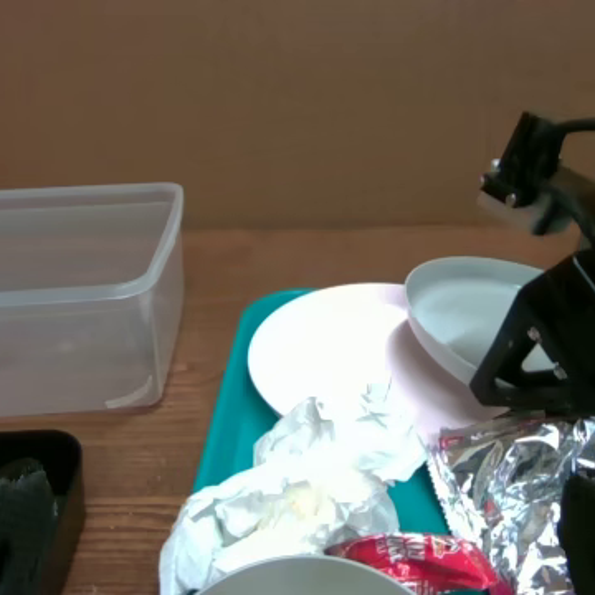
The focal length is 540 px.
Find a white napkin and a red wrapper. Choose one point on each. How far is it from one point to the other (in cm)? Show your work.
White napkin: at (303, 503), depth: about 23.8 cm
Red wrapper: at (435, 562), depth: about 23.7 cm
Gap in the image plane: about 6.4 cm
Depth gap = 23.8 - 23.7 = 0.1 cm
Distance = sqrt(gap in the image plane^2 + depth gap^2) = sqrt(6.4^2 + 0.1^2) = 6.4 cm
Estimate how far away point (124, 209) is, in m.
0.446
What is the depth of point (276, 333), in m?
0.400
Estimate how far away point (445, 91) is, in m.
0.555
